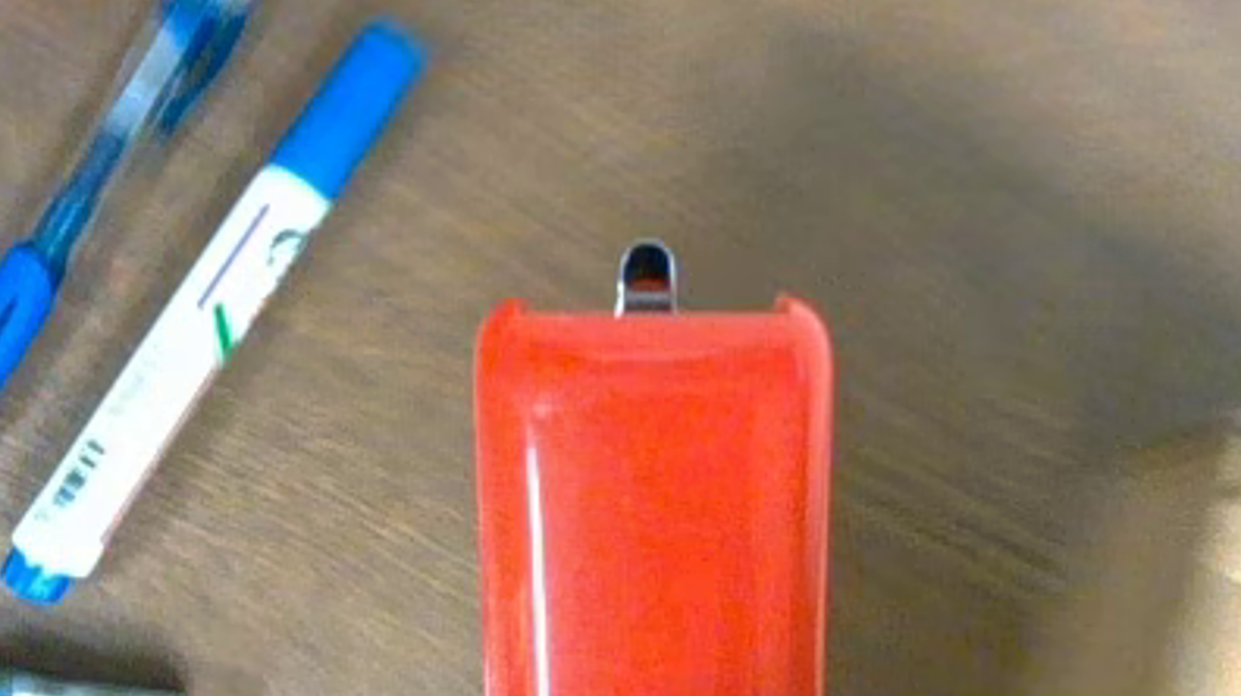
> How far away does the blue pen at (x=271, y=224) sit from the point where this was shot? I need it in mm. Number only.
214
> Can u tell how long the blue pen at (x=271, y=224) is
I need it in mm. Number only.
143
